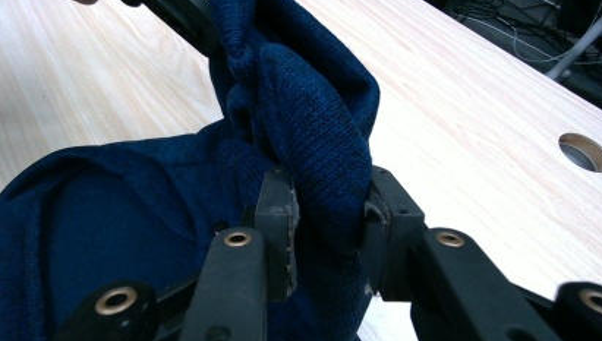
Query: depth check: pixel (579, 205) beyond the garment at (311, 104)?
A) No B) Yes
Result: B)
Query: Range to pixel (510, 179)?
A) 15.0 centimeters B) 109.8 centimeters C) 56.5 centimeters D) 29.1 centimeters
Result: D)
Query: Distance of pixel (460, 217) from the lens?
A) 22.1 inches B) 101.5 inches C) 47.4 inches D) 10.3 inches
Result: D)
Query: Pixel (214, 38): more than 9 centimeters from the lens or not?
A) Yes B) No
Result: A)
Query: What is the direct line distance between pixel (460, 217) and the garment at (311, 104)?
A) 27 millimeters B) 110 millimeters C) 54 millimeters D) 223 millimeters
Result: D)
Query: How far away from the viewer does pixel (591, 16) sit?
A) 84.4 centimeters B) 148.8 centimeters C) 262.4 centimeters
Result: B)
